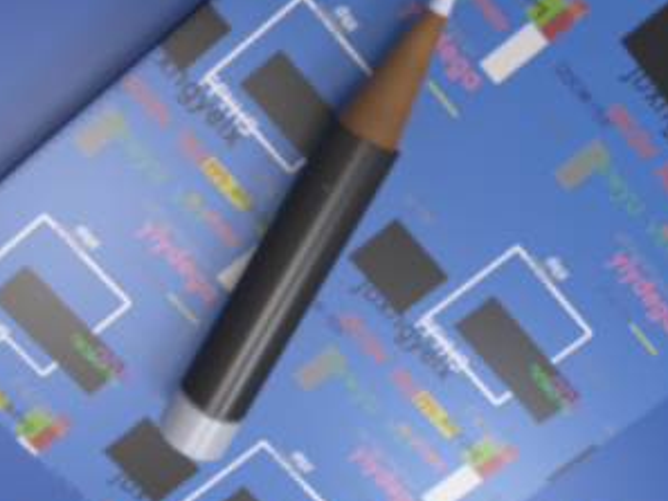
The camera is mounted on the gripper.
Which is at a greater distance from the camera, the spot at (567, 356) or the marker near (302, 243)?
the spot at (567, 356)
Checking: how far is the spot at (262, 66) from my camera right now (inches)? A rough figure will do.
8 in
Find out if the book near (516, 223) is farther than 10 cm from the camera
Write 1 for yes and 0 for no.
1
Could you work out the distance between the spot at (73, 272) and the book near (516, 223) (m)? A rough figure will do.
0.09 m
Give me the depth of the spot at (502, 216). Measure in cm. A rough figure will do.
22 cm
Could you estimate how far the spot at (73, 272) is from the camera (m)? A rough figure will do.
0.22 m
